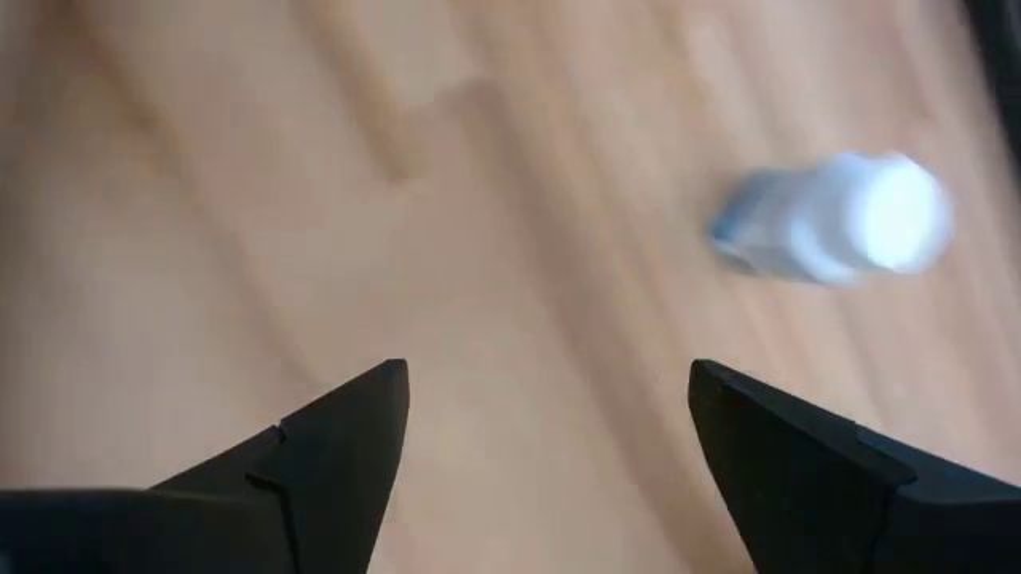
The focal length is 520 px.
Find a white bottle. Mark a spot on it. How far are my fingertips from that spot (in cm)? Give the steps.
Where the fingertips would meet: pixel (557, 378), depth ≈ 10.9 cm
White bottle: pixel (838, 220), depth ≈ 19.1 cm
Ahead = object depth − fingertip depth = 19.1 − 10.9 = 8.2 cm
Right of the fingertips ≈ 11.2 cm
Down from the fingertips ≈ -4.4 cm
Total distance = √(ahead² + right² + down²) = √(8.2² + 11.2² + (-4.4)²) = 14.6 cm
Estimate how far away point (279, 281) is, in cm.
22.9
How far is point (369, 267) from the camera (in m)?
0.235
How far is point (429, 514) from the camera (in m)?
0.250
